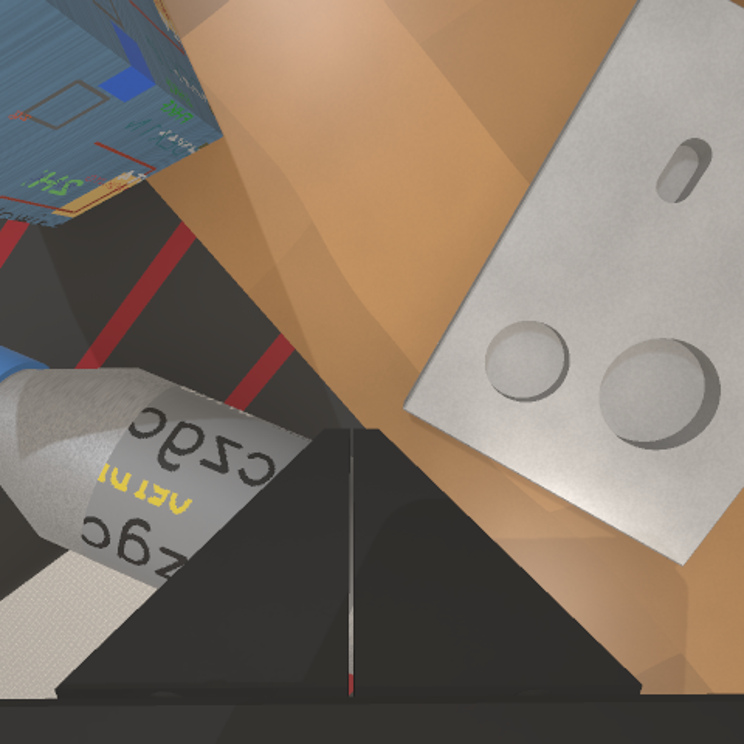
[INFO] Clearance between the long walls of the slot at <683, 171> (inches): 0.3 inches
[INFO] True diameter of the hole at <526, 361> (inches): 0.8 inches
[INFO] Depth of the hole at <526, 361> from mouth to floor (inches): 0.2 inches
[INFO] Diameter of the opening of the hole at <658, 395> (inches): 1.1 inches
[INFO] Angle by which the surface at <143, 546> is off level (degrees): 8°
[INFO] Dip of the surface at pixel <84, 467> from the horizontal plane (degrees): 20°
